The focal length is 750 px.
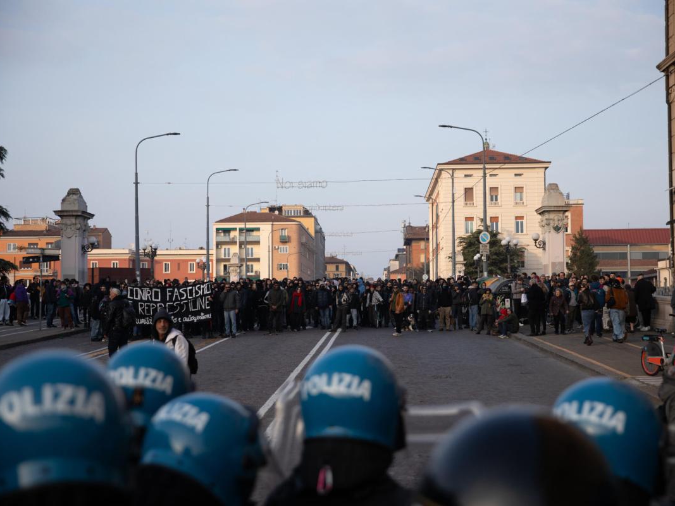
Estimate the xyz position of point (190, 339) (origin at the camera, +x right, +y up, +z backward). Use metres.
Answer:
(-4.60, -2.71, -23.70)

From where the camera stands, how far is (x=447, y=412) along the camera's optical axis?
11.7 feet

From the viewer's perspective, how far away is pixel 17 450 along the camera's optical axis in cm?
224

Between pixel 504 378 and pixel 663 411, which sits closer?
pixel 663 411

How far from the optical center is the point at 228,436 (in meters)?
2.80

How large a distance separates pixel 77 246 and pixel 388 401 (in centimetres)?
3313

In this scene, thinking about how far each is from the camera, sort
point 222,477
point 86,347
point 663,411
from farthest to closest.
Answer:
point 86,347 → point 663,411 → point 222,477

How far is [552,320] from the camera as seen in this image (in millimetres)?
24434

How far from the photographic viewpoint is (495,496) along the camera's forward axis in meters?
1.82

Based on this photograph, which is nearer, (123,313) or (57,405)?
(57,405)

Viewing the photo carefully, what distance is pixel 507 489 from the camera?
5.98ft

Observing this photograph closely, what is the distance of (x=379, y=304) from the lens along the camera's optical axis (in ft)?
94.2

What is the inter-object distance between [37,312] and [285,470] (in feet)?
114

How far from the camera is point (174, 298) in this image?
23.7 m

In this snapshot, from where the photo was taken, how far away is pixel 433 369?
46.8ft

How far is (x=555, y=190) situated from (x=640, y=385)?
27831mm

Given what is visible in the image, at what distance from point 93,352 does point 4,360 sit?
2.04m

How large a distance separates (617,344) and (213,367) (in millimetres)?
10316

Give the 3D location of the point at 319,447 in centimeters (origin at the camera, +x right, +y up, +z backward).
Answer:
(-7, -80, -310)

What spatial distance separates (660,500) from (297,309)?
23.6 meters

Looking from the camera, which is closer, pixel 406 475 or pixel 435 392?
pixel 406 475

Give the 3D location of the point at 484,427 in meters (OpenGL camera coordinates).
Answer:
(0.39, -0.46, -1.97)

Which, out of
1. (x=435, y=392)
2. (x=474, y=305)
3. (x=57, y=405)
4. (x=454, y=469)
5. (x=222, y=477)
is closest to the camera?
(x=454, y=469)
